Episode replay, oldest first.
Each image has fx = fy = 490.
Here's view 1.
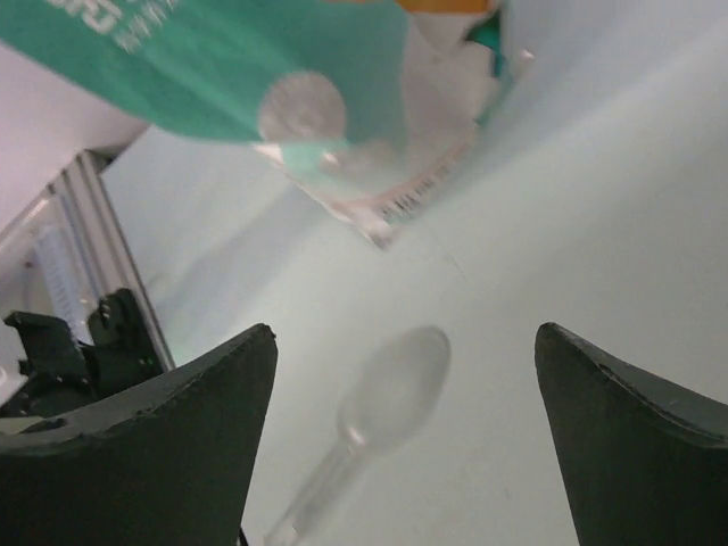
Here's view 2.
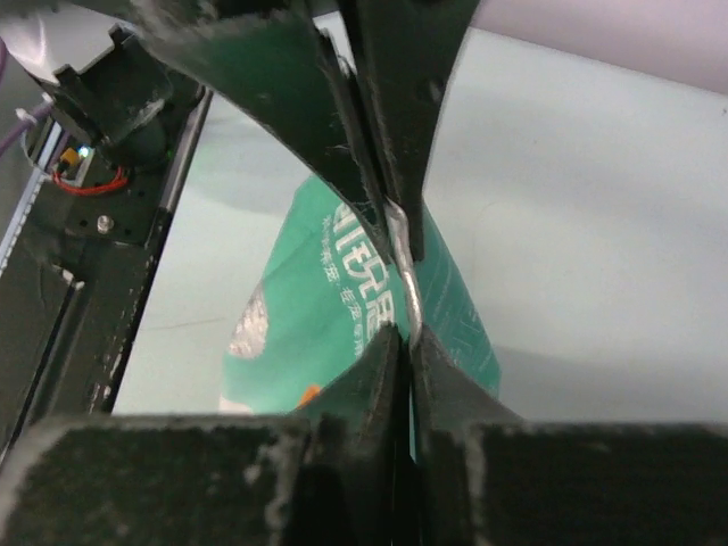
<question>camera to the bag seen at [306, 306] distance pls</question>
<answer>About 21.7 cm from the camera.</answer>
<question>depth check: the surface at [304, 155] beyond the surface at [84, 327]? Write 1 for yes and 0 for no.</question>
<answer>0</answer>
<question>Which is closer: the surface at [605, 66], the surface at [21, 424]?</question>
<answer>I'd say the surface at [21, 424].</answer>
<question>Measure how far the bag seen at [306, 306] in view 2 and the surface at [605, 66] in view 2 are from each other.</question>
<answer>approx 58.6 cm</answer>
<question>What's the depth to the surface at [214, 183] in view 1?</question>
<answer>About 55.9 cm.</answer>
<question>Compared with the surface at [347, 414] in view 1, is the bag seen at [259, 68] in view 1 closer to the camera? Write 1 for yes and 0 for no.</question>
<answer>1</answer>
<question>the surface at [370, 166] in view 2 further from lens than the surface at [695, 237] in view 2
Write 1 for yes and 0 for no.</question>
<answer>0</answer>
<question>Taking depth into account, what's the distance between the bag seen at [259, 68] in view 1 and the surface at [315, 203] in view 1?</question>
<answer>Looks like 29.7 cm.</answer>
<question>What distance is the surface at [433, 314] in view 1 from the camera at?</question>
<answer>The surface at [433, 314] in view 1 sits about 41.9 cm away.</answer>
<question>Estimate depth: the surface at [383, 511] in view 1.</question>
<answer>Maybe 41.2 cm.</answer>
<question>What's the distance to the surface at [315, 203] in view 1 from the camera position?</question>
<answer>Around 49.4 cm.</answer>
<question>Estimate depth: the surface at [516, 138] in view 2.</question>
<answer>Approximately 56.0 cm.</answer>
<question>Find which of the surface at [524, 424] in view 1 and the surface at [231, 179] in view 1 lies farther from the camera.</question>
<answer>Looks like the surface at [231, 179] in view 1.</answer>
